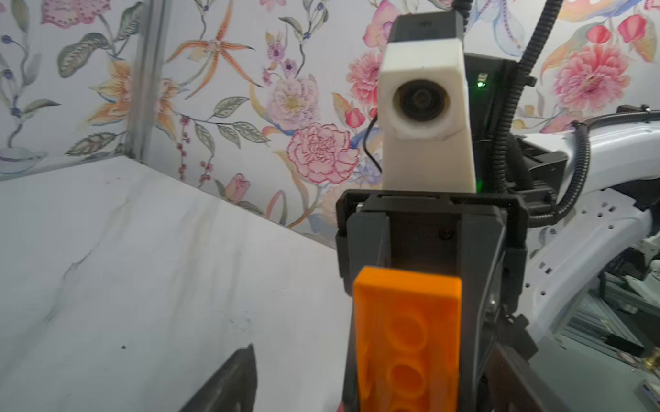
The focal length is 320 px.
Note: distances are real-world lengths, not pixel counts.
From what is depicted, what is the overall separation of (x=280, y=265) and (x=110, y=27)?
1.772 ft

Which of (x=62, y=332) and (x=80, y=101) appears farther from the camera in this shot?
(x=80, y=101)

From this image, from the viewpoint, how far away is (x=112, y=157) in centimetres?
73.2

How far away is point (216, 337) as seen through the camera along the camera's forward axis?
425 mm

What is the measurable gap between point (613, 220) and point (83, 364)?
572mm

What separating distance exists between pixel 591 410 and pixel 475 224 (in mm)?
601

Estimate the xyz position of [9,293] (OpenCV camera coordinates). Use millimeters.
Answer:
(-340, 86, 406)

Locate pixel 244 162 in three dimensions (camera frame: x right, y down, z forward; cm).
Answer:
(-19.1, -9.7, 77.4)

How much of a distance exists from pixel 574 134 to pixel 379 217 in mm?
249

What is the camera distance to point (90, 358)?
36.5 cm

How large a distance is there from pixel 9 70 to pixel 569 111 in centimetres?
94.8

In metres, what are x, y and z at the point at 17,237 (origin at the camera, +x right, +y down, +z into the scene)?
(-0.396, 0.035, 0.480)

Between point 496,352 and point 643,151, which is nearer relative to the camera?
point 496,352

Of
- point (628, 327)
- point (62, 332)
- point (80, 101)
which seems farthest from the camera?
point (628, 327)

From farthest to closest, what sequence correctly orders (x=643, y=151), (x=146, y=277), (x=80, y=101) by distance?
(x=80, y=101) > (x=146, y=277) > (x=643, y=151)

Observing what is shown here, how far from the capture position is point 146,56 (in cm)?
73.9

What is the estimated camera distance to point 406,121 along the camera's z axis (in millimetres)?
116

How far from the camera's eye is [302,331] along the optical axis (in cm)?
46.8

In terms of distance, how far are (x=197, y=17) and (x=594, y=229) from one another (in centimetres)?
79.9

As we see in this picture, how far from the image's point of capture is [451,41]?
3.88 inches

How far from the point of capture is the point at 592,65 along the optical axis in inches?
20.65

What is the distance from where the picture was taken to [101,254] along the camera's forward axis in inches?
19.35

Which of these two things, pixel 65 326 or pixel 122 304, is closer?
pixel 65 326
